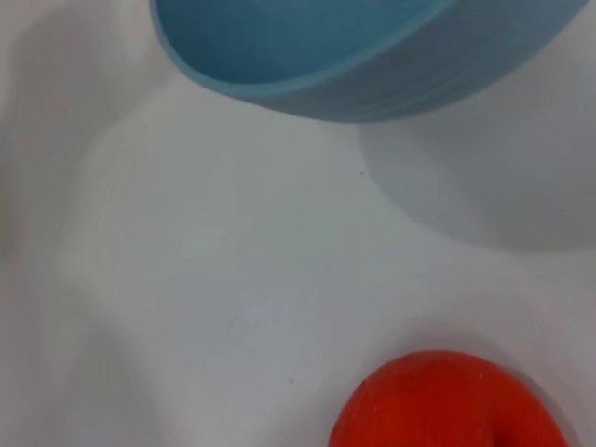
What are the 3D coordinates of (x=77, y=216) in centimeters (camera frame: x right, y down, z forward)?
(-11.9, -0.4, 29.9)

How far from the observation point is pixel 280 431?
0.220 meters

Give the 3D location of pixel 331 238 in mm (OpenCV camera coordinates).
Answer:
(12, 6, 248)

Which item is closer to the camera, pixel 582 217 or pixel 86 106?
pixel 582 217

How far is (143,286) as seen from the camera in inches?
10.52

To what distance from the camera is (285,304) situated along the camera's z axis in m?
0.241

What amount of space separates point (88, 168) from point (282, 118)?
0.113m

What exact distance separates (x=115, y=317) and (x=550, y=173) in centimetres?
20.2

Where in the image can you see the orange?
(446, 405)

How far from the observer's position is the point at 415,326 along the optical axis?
0.221 m

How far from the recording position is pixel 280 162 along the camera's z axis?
27.3 centimetres

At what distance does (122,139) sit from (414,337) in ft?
0.634

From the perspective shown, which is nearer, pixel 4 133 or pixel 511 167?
pixel 511 167

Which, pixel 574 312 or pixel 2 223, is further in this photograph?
pixel 2 223

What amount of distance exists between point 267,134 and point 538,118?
0.125m

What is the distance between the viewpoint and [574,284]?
21.1cm

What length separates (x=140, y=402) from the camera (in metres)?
0.243

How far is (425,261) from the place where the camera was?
0.231 metres
